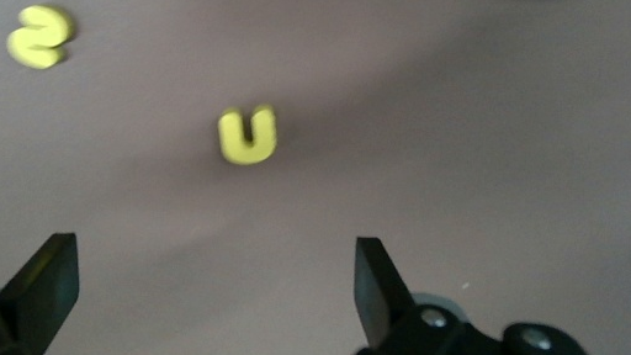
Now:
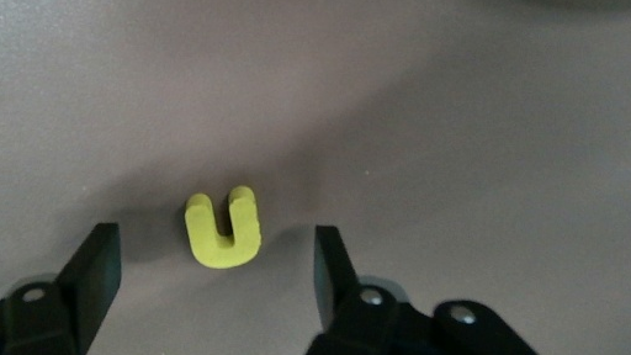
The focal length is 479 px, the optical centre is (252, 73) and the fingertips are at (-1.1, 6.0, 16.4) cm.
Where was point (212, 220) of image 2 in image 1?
[239, 127]
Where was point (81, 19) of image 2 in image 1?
out of view
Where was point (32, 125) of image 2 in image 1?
[114, 47]
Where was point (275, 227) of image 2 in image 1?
[288, 138]
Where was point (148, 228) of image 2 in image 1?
[190, 130]
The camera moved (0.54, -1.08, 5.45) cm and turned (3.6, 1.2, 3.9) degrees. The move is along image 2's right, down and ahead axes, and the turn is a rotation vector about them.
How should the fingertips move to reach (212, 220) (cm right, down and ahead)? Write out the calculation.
In image 1: (239, 127)
Lens distortion: small
Corrected for the turn = (239, 127) rotated by (-3.6, -1.2, -3.9) degrees = (234, 159)
Parallax in y = 159 - 220 = -61 px
Pixels from centre = 159 - 73 = 86 px
Depth = (focal length * move down - pixels from centre * move ahead) / parallax = (479 * (-1.08) - 86 * 5.45) / (-61) = (-517.32 - 468.7) / (-61) = -986.02 / (-61) = 16.2 cm
Right of the camera = (x - centre x) * depth / focal length = (212 - 252) * 16.2 / 479 = -1.4 cm
Down from the camera = (y - centre y) * depth / focal length = (220 - 73) * 16.2 / 479 = 5.0 cm
From the fingertips = (right, down, depth) - fingertips = (-1.4, 5.0, 16.2) - (-1.1, 6.0, 16.4) = (-0.3, -1.0, -0.2) cm
Between the fingers? yes
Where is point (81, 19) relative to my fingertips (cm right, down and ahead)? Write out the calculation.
In image 1: out of view, so can't triangulate
Depth ~ 14.5 cm
Right of the camera = (x - centre x) * depth / focal length = (81 - 252) * 14.5 / 479 = -5.2 cm
Down from the camera = (y - centre y) * depth / focal length = (19 - 73) * 14.5 / 479 = -1.6 cm
From the fingertips = (right, down, depth) - fingertips = (-5.2, -1.6, 14.5) - (-1.1, 6.0, 16.4) = (-4.1, -7.6, -1.9) cm
Between the fingers? no
